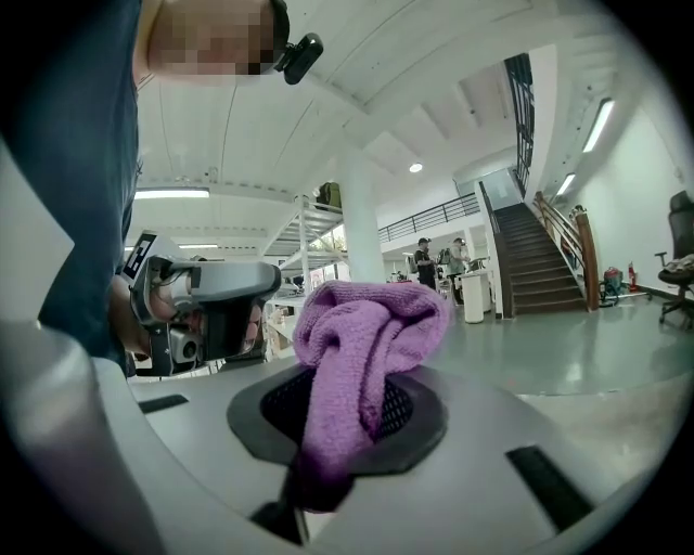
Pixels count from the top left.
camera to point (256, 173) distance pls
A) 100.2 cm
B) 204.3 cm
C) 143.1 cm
B)
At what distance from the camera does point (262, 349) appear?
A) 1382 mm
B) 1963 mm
A)
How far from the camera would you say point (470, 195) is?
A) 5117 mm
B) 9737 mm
A)
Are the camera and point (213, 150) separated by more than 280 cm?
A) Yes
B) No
B)
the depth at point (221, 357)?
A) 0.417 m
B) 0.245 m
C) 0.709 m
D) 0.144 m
D)
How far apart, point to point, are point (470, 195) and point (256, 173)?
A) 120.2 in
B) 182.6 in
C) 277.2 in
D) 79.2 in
C)
